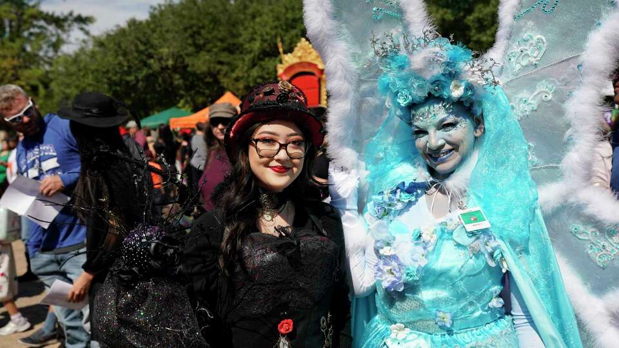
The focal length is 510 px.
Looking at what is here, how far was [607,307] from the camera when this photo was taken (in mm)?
2027

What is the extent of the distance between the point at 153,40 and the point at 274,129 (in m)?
25.3

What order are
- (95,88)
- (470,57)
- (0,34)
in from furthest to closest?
(0,34) > (95,88) > (470,57)

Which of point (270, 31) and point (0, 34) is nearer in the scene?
point (270, 31)

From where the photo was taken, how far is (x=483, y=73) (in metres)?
1.92

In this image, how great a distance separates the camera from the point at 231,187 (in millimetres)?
1923

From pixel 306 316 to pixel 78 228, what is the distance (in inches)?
95.4

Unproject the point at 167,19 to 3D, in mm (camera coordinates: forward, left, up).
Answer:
(27047, 7584, 8272)

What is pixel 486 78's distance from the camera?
6.34ft

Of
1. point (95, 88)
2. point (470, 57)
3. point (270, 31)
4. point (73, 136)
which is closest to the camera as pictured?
point (470, 57)

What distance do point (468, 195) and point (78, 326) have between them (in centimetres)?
302

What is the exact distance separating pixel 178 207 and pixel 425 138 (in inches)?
38.3

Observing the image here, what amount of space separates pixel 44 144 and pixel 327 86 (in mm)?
2531

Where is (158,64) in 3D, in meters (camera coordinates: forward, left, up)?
(24.69, 7.33, 5.35)

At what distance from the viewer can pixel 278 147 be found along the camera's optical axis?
1.83 metres

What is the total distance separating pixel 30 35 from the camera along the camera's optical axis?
3578 cm

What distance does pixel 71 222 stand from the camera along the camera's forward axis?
3.54 meters

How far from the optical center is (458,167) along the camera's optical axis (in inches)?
79.9

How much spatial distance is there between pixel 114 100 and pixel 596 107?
2.30m

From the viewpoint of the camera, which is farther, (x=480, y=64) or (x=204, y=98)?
(x=204, y=98)

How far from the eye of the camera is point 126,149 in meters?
3.29

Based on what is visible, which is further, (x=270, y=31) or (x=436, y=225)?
(x=270, y=31)

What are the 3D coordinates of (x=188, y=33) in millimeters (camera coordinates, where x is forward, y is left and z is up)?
(24844, 5924, 6872)
